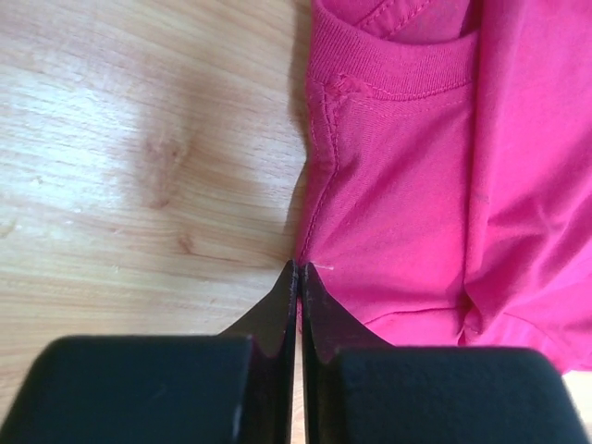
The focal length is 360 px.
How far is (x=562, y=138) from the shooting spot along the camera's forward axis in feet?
0.544

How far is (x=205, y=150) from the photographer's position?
12.4 centimetres

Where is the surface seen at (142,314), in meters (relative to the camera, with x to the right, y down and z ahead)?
(-0.063, 0.036, 0.142)

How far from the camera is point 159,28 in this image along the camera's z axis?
10.5cm

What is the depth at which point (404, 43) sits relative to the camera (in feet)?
0.413

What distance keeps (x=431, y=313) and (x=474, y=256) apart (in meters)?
0.037

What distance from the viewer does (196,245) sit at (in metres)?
0.137

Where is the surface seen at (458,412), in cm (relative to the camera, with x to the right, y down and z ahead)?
(1.3, 1.5, 2.9)

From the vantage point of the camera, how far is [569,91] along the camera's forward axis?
0.155m

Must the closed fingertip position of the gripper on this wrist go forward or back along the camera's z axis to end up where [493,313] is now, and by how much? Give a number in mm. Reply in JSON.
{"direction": "forward", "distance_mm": 36}

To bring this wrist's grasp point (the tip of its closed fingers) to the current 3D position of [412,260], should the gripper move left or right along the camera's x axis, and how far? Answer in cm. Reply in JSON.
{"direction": "right", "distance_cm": 5.3}

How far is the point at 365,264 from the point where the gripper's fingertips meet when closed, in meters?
0.032

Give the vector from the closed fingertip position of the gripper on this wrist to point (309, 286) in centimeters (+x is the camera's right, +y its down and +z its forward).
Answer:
(0.3, -0.1, -3.3)

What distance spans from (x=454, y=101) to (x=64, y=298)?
0.545ft

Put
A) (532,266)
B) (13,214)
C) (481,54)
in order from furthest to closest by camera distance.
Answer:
(532,266), (481,54), (13,214)

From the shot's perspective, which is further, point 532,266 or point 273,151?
point 532,266

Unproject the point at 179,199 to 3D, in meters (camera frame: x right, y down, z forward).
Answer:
(-0.043, -0.009, 0.128)

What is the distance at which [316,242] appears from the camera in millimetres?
148

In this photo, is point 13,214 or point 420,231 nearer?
point 13,214

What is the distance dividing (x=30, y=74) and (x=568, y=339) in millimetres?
325

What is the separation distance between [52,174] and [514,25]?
16.6cm

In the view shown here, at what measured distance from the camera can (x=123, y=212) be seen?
0.405 feet

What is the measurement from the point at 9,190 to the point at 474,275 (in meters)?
0.198

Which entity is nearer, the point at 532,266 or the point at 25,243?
the point at 25,243

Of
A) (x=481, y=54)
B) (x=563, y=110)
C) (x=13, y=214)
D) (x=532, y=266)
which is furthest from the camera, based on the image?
(x=532, y=266)

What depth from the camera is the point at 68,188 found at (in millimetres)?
115

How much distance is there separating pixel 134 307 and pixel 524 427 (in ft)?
0.458
